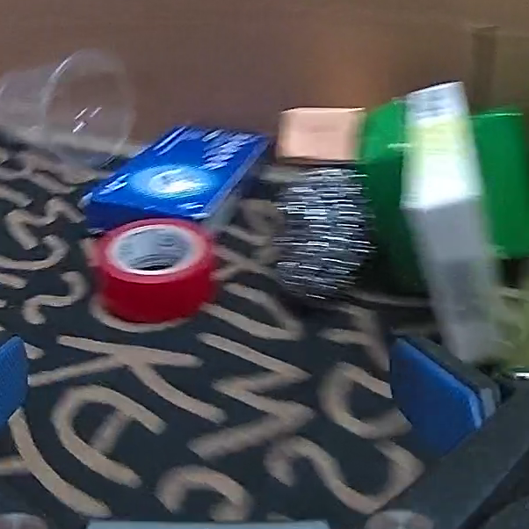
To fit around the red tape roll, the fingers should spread 4.6 cm.
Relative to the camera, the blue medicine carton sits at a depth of 31.8 cm.
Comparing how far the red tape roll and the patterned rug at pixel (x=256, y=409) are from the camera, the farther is the red tape roll.
